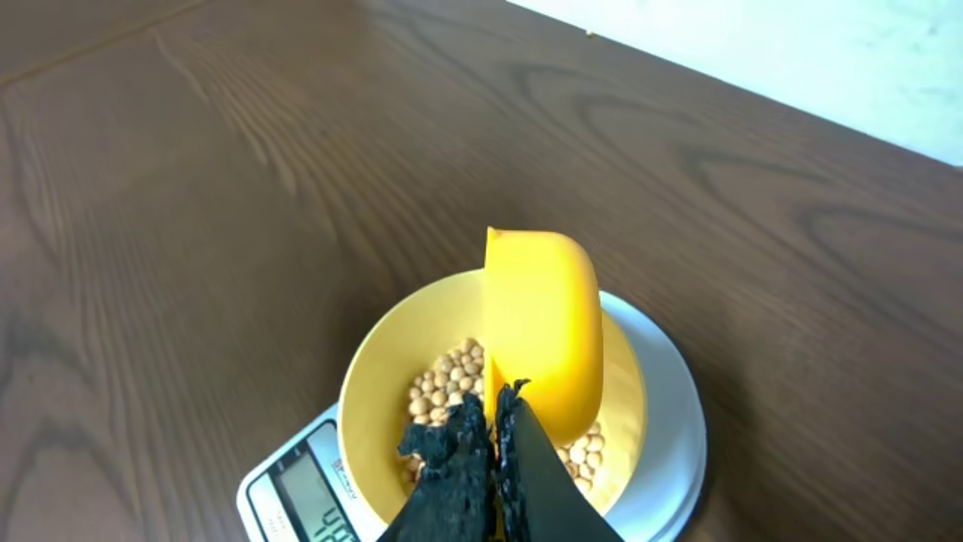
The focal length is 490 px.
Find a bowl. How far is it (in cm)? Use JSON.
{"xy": [437, 316], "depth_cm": 23.5}
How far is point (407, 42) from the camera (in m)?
0.561
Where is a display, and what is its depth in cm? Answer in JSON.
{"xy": [303, 471], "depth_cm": 24.6}
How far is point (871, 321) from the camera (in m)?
0.276
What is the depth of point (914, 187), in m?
0.331
